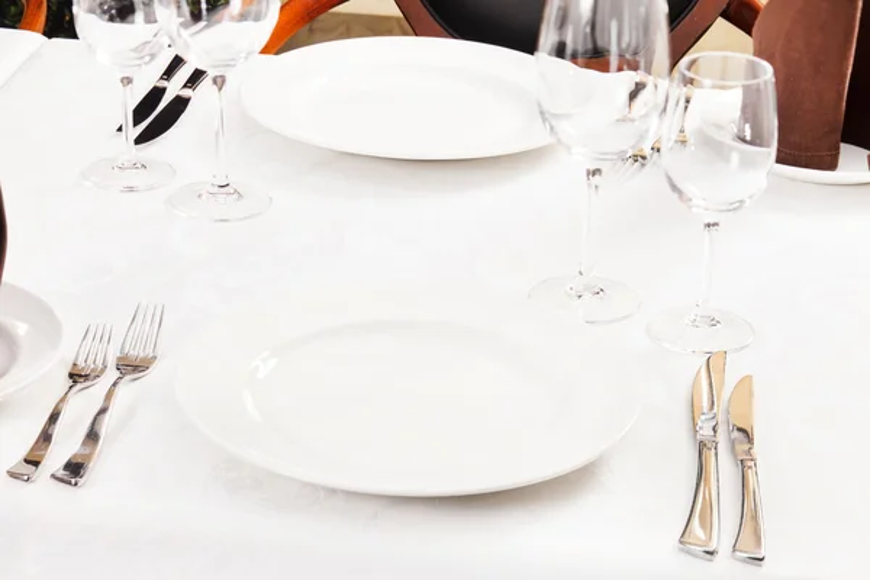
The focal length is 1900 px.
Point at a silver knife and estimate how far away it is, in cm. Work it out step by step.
Position in the image: (706, 460)
Endpoints: (701, 557), (711, 355)
Apparent size = sqrt((711 - 701)**2 + (557 - 355)**2) = 202 px
Physical size ~ 12.1 cm
Depth = focal length * physical size / apparent size = 1900 * 12.1 / 202 = 113.8 cm
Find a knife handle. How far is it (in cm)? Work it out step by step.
Position in the image: (703, 506)
Endpoints: (699, 557), (709, 441)
Apparent size = sqrt((709 - 699)**2 + (557 - 441)**2) = 116 px
Physical size ~ 6.8 cm
Depth = focal length * physical size / apparent size = 1900 * 6.8 / 116 = 111.4 cm
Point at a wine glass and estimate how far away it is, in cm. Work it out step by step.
Position in the image: (717, 174)
Endpoints: (699, 351), (728, 52)
Apparent size = sqrt((728 - 699)**2 + (351 - 52)**2) = 300 px
Physical size ~ 20.2 cm
Depth = focal length * physical size / apparent size = 1900 * 20.2 / 300 = 127.9 cm
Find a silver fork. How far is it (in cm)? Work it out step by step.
Position in the image: (126, 370)
Endpoints: (68, 485), (158, 305)
Apparent size = sqrt((158 - 68)**2 + (485 - 305)**2) = 201 px
Physical size ~ 13.3 cm
Depth = focal length * physical size / apparent size = 1900 * 13.3 / 201 = 125.7 cm
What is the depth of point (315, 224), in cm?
149.7
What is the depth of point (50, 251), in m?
1.429
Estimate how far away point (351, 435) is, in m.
1.168
